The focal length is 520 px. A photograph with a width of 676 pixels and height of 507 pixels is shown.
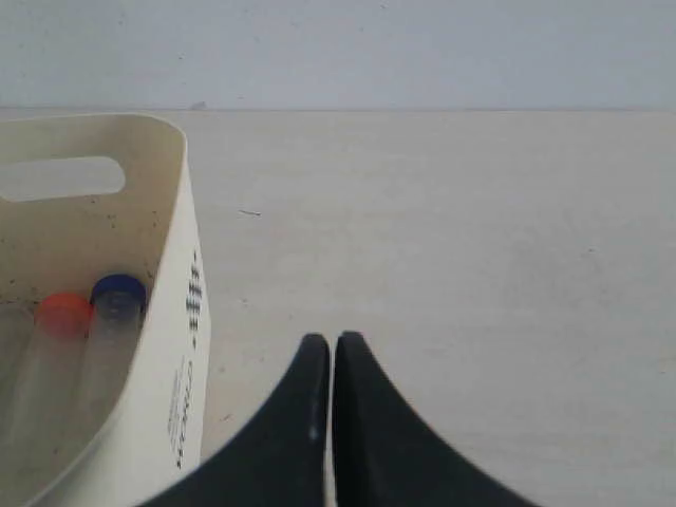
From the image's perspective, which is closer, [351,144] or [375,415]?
[375,415]

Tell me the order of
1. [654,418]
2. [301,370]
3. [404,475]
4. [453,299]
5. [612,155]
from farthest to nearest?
[612,155] → [453,299] → [654,418] → [301,370] → [404,475]

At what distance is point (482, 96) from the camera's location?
2.084 feet

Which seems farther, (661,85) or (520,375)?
(661,85)

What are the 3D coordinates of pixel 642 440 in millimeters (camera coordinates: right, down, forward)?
(169, 116, 290)

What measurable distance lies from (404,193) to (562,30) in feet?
0.883

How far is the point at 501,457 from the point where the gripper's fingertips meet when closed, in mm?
207

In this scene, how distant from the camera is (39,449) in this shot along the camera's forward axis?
284 millimetres

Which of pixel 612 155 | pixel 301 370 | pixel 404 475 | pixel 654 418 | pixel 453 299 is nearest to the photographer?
pixel 404 475

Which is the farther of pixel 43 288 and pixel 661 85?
pixel 661 85

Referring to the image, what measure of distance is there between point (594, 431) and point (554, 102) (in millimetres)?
445

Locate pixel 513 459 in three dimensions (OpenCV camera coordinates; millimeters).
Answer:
(95, 123, 283)

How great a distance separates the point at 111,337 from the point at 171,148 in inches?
5.40

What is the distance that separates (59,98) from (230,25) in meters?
0.257

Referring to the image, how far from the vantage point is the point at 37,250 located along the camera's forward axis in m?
0.348

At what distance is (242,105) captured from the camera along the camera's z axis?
0.665 meters

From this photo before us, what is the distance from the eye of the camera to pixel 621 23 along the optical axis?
0.566 m

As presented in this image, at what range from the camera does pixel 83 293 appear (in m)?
0.370

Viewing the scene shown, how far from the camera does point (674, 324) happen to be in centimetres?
35.9

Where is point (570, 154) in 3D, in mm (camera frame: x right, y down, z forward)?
(250, -82, 559)

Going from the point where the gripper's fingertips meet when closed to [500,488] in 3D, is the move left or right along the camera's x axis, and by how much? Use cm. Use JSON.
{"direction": "right", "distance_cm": 2.0}

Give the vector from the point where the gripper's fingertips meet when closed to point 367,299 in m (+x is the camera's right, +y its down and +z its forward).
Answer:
(0.023, 0.019, 0.265)

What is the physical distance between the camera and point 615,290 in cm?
38.8

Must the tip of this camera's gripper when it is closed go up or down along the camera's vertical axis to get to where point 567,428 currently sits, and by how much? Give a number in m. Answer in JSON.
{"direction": "down", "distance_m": 0.080}

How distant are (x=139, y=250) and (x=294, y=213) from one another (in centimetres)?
15.6

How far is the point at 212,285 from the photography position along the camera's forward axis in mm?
400

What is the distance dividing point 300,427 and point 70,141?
29.1 centimetres
